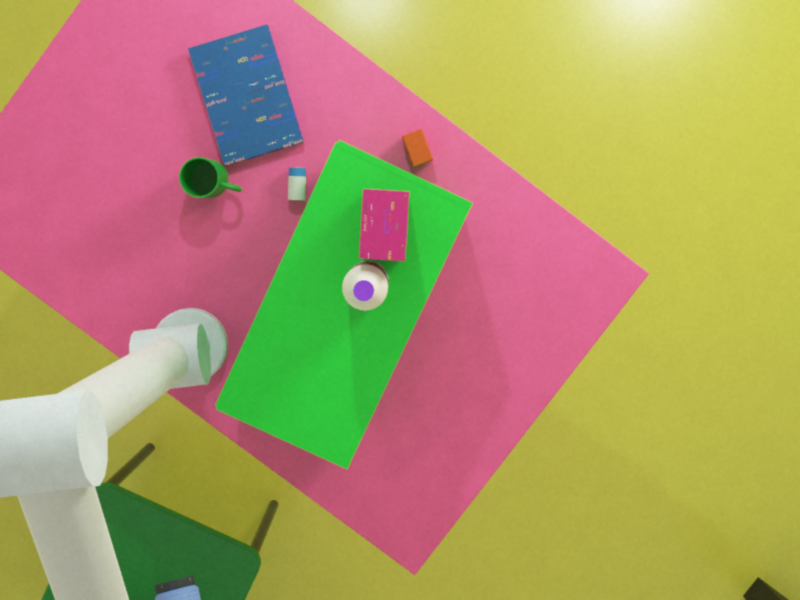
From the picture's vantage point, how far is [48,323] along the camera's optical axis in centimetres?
290.9

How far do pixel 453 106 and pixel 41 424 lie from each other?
192.8 cm

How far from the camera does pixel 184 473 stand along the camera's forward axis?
2945 mm

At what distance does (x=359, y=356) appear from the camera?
1.710 meters

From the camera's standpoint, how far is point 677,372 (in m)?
2.921

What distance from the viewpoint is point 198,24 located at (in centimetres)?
197.6

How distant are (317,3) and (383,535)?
1492 millimetres

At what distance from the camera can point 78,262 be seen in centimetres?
201.3

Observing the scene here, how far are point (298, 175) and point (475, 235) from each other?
354 millimetres

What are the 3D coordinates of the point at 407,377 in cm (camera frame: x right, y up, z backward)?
(1.4, -15.0, -203.3)

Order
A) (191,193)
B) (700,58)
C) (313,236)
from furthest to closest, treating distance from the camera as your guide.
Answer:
(700,58), (191,193), (313,236)

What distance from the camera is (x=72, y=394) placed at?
116.1 centimetres

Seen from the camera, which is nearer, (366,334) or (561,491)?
(366,334)

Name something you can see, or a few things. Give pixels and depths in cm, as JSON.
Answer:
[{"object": "battery", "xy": [296, 183], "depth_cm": 196.8}, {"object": "jar", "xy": [178, 590], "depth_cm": 168.1}]

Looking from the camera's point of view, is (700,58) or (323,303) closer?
(323,303)

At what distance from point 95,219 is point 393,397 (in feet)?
2.177

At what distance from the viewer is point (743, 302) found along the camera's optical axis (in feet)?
9.530

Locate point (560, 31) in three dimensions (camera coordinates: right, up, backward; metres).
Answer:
(0.433, 0.725, -2.842)
